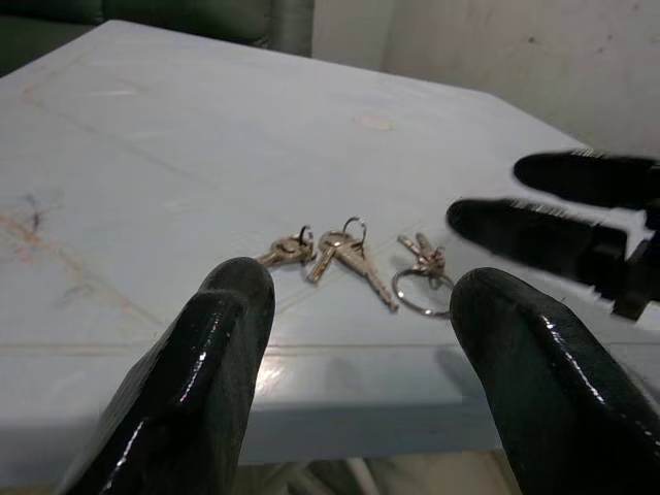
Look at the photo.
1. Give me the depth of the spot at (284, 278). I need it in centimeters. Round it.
I'd say 22cm.
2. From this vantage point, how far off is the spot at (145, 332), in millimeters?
Roughly 171mm.
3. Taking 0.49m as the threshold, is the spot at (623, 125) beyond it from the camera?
Yes.
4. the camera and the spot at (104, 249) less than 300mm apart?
Yes.
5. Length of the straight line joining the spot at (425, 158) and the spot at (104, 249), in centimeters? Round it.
Looks like 32cm.
